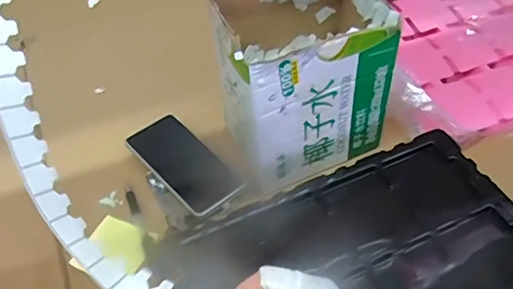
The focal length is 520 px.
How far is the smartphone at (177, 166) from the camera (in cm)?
66.9
